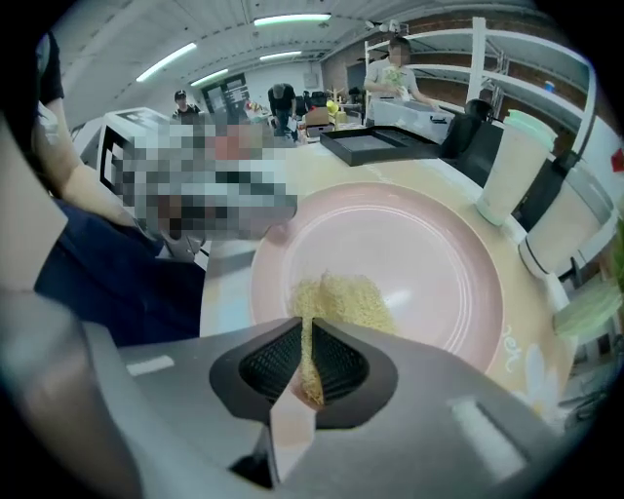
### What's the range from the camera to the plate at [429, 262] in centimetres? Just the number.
13.6

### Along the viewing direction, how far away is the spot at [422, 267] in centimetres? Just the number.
13.5

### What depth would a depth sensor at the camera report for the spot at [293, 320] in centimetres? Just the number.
10.4

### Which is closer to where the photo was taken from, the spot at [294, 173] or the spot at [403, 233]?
spot at [403, 233]

